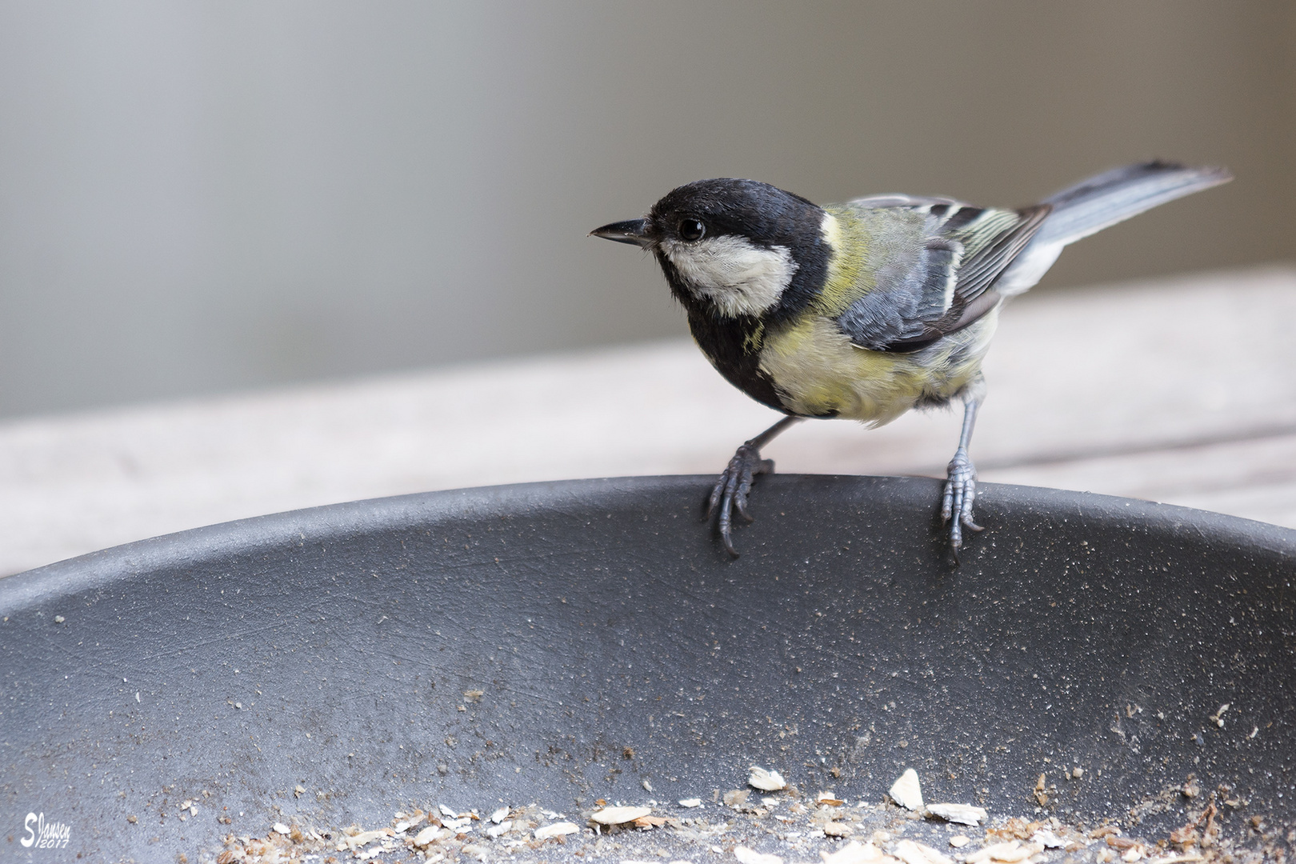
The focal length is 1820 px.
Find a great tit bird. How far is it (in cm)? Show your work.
Position in the image: (866, 295)
Endpoints: (695, 332), (1229, 177)
Span in pixels = √((1229 - 695)² + (332 - 177)²) = 556 px
Real span ≈ 11.0 cm
Depth = focal length · real span / span in pixels = 1820 · 11.0 / 556 = 36.0 cm
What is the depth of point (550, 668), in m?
0.305
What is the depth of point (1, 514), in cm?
40.1
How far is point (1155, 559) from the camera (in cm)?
28.6
